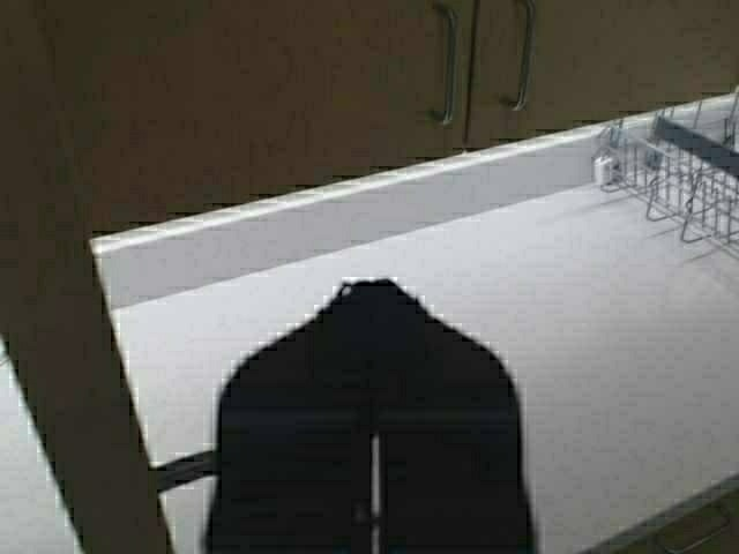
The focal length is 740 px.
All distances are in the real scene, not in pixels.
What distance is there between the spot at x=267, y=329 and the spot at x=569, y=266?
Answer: Approximately 41.3 cm.
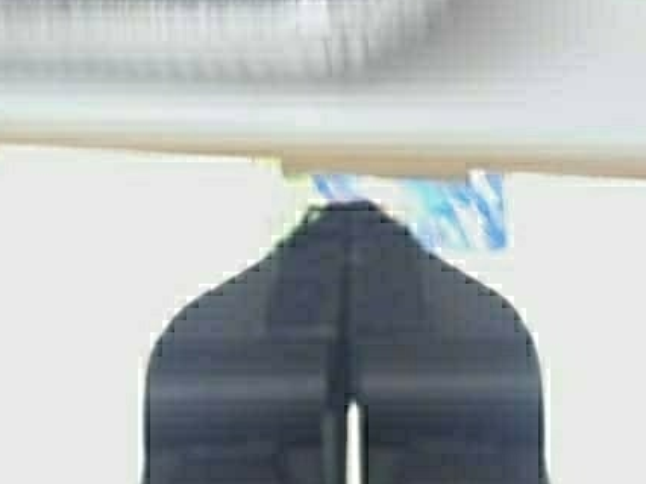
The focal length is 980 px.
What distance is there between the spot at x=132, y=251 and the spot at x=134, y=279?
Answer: Approximately 2.7 cm.
